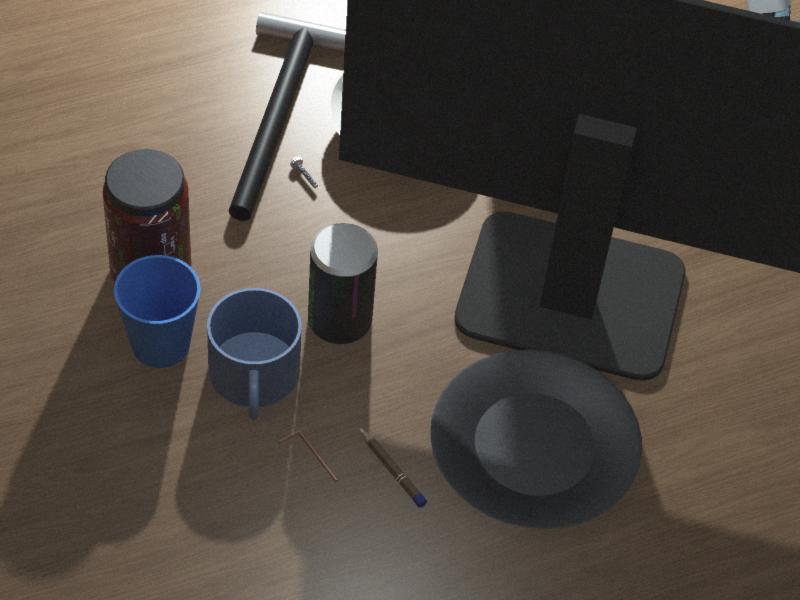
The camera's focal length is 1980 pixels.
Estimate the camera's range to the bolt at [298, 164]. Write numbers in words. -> Two hundred fourteen centimetres
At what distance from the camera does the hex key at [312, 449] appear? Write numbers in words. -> One hundred ninety-three centimetres
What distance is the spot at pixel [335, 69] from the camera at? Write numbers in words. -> Two hundred twenty-four centimetres
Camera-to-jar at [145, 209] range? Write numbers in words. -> One hundred ninety-one centimetres
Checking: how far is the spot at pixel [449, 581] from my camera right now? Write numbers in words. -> One hundred eighty-six centimetres
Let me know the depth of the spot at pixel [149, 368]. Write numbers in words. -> One hundred ninety-eight centimetres
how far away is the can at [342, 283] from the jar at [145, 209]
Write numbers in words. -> Twenty centimetres
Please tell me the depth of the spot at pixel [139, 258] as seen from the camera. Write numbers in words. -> One hundred ninety-seven centimetres
